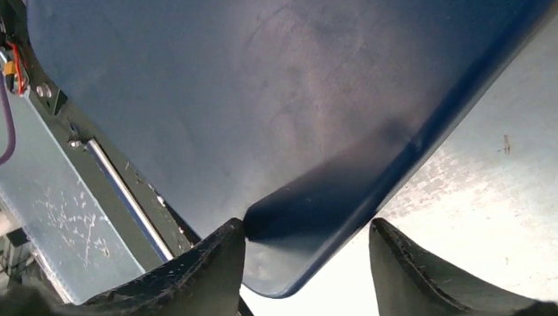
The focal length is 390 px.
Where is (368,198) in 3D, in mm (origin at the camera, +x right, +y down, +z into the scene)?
(27, 12, 112)

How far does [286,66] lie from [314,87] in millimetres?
11

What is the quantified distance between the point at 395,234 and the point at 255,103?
2.39 inches

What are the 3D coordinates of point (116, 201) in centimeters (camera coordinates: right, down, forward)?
(-16.0, 4.4, 39.2)

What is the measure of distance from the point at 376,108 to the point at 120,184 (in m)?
0.330

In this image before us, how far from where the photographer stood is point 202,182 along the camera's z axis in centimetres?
15.7

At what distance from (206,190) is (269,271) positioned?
0.041 metres

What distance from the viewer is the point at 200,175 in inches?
6.13

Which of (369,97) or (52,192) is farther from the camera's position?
(52,192)

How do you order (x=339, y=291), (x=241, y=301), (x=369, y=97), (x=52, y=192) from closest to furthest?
(x=369, y=97) → (x=339, y=291) → (x=241, y=301) → (x=52, y=192)

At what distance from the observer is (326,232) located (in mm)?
125

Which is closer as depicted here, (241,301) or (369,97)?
(369,97)

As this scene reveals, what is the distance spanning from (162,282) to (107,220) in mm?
377

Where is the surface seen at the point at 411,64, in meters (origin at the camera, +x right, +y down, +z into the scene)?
(0.032, -0.023, 0.092)

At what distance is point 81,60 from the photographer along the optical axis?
0.181 meters

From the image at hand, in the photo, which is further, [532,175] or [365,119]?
[532,175]

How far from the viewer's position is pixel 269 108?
0.124 meters

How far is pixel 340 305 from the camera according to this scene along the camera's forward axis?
0.791 ft

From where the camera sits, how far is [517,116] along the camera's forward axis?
136mm

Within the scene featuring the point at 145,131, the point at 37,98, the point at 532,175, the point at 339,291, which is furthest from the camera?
the point at 37,98

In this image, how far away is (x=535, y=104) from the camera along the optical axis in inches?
5.16

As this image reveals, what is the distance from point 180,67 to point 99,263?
44.7 centimetres

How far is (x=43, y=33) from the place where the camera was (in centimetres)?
19.4
